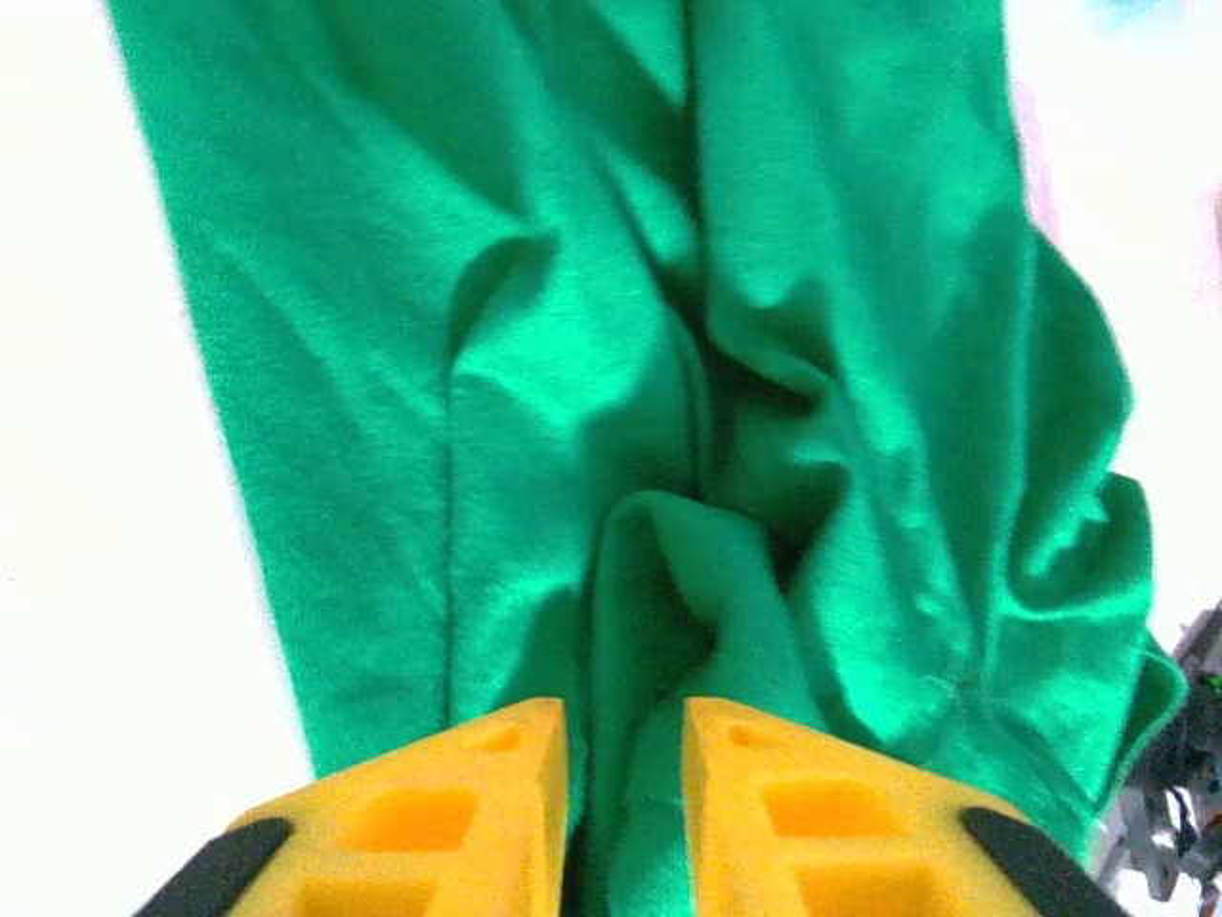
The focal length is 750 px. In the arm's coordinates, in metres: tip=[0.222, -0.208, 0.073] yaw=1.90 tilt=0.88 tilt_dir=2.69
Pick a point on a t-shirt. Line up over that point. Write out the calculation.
T-shirt: pixel (631, 383)
Where the gripper would land: (439, 687)
Offset right in the picture ≈ 0.033 m
Offset up in the picture ≈ 0.056 m
Picture right, in the arm's axes = (cos(yaw), sin(yaw)) = (cos(1.90), sin(1.90)) = (-0.323, 0.946)
Picture up, in the arm's axes = (-sin(yaw), cos(yaw)) = (-0.946, -0.323)
Move = offset right × picture right + offset up × picture up = 0.033 × (-0.323, 0.946) + 0.056 × (-0.946, -0.323) = (-0.064, 0.013) m
New position = tip + move = (0.222, -0.208) + (-0.064, 0.013) = (0.158, -0.195) m
Length of the move = √((-0.064)² + 0.013²) = 0.065 m
Lined up to begin with (within 0.02 m)? 0.065 ≥ 0.02, so no
